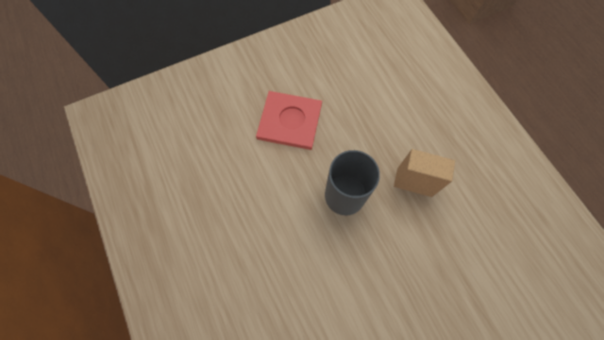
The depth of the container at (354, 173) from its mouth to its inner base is 3 inches.
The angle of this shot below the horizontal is 70 deg.
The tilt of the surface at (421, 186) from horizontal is 90 deg.
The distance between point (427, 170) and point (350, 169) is 3 inches.
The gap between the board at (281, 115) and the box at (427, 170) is 4 inches.
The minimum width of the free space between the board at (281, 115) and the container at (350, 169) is 2 inches.
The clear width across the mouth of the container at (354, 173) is 2 inches.
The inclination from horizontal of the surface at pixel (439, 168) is 0 deg.
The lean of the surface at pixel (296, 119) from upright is 89 deg.
